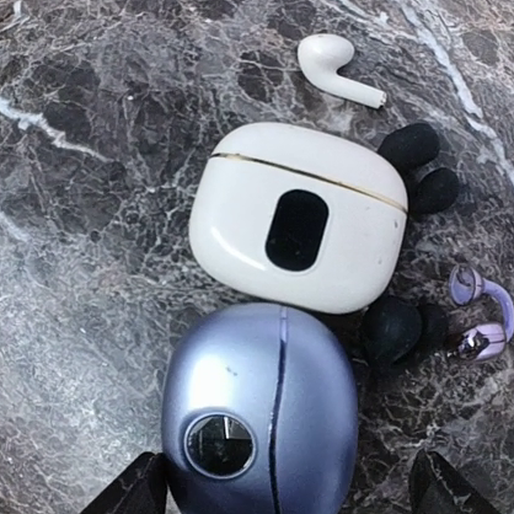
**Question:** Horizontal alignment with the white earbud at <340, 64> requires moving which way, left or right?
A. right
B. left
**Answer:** A.

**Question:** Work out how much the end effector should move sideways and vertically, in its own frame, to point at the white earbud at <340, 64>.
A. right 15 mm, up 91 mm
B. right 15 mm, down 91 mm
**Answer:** A.

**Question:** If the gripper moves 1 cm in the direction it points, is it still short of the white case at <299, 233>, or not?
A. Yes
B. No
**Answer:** A.

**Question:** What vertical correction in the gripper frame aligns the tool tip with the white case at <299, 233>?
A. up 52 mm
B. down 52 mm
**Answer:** A.

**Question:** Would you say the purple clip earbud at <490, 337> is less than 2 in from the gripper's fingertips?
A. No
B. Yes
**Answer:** A.

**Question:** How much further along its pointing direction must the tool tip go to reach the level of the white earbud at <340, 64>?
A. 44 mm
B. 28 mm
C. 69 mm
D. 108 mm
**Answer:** C.

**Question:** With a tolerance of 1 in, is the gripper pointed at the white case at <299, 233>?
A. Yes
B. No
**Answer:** B.

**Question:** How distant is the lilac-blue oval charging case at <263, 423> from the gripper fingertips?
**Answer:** 22 mm.

